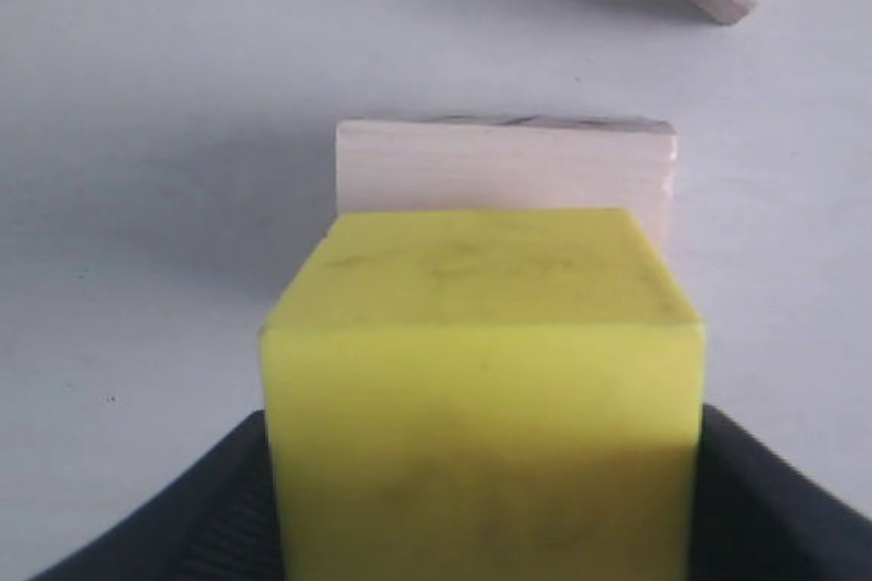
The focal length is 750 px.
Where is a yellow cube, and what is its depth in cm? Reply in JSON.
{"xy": [484, 375], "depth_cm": 9.2}
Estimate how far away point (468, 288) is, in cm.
10.5
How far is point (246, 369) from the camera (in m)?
0.301
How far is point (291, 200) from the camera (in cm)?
28.0
